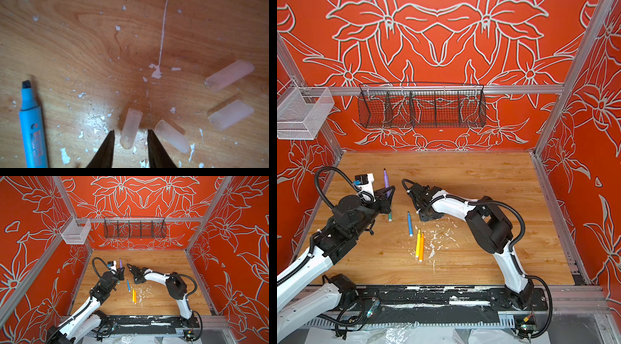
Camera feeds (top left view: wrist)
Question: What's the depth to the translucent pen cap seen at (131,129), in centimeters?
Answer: Roughly 11 centimeters.

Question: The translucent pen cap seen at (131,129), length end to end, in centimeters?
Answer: Roughly 5 centimeters.

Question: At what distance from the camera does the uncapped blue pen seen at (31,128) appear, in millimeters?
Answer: Roughly 94 millimeters.

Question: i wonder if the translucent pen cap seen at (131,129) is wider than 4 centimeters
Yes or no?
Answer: No.

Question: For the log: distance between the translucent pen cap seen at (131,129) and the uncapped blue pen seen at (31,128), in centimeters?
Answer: Roughly 10 centimeters.

